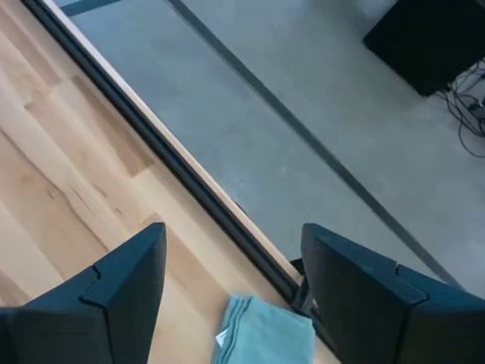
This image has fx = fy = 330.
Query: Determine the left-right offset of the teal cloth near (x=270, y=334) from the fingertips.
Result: right 5.9 centimeters
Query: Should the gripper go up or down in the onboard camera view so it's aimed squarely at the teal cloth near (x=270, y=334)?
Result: down
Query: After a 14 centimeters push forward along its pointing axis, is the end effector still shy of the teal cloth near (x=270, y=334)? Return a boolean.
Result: true
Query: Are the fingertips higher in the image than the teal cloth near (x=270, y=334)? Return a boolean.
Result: true
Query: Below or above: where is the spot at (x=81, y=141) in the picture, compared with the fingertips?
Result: above
